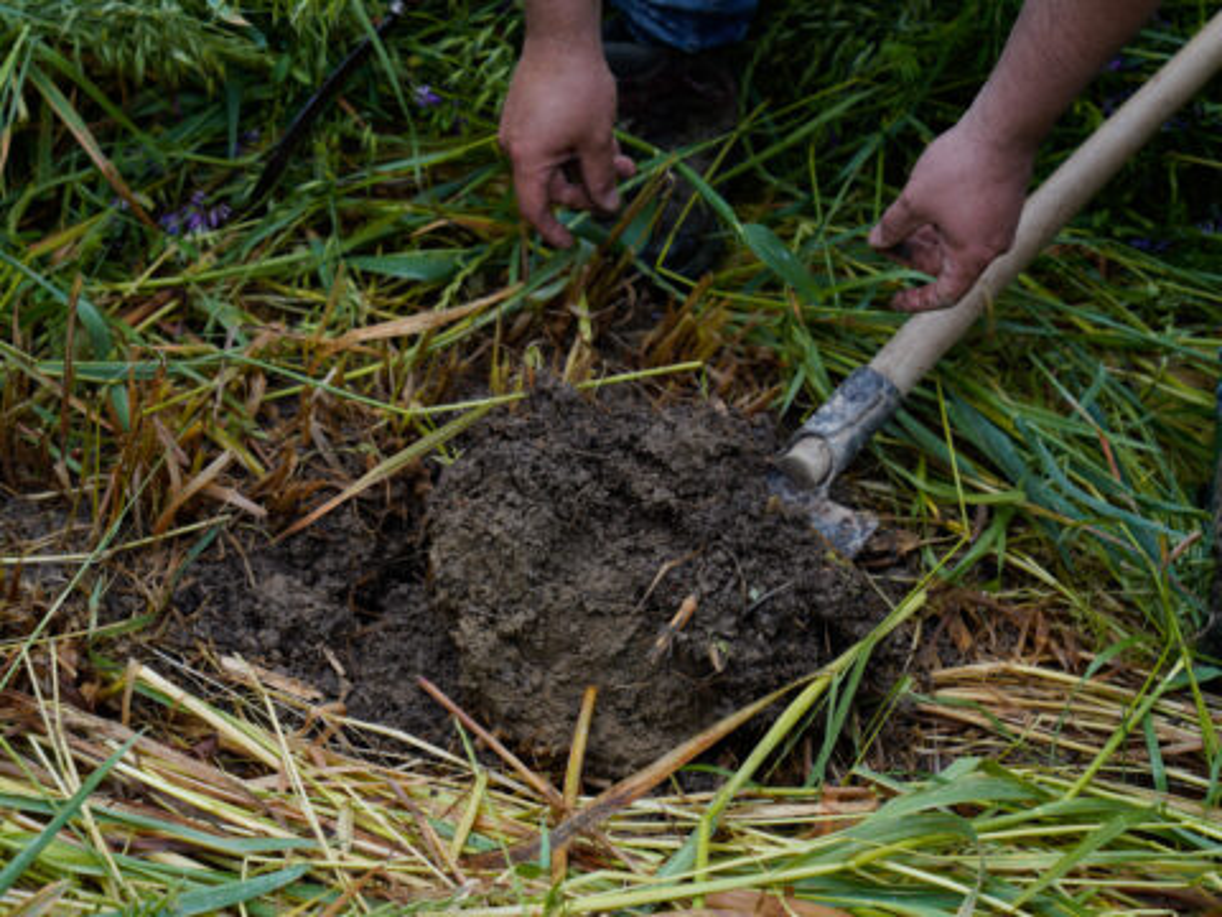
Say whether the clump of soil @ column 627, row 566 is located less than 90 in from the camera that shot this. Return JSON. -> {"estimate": true}
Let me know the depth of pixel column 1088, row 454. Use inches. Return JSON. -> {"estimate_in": 49.8}
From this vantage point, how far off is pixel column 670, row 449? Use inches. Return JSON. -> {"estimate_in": 45.1}
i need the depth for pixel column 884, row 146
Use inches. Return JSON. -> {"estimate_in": 55.2}
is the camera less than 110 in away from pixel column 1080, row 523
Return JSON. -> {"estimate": true}
